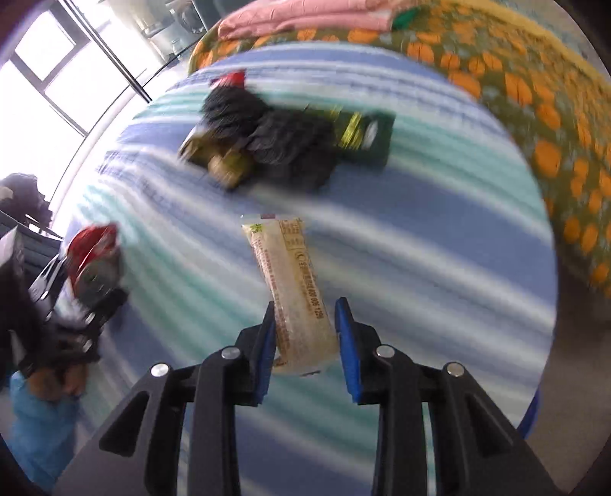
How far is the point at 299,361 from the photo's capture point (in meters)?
0.098

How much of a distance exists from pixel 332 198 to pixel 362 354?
0.110 m

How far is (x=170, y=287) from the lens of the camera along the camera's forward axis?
6.41 inches

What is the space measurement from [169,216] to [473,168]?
0.263 metres

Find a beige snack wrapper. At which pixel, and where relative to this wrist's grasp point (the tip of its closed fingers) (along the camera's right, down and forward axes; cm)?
(290, 290), offset (-0.8, -1.9, -2.1)

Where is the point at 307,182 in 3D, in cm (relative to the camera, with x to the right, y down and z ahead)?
(0.1, -4.4, 14.3)

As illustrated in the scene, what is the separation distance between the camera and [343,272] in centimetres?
13.9

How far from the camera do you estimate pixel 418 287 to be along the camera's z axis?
12.7 cm

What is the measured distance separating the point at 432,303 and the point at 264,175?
150 mm

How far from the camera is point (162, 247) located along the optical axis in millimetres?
178

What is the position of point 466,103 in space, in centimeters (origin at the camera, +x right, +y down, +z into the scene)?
(16.7, -15.6, 16.4)

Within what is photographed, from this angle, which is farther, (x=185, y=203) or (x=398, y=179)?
(x=185, y=203)

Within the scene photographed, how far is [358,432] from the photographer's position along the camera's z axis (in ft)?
0.346

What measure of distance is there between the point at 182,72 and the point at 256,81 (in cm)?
177.0

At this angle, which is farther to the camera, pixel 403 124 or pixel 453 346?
pixel 403 124

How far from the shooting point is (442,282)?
12.4 cm

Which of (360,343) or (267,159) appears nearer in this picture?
(360,343)

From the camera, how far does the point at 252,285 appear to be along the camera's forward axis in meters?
0.149
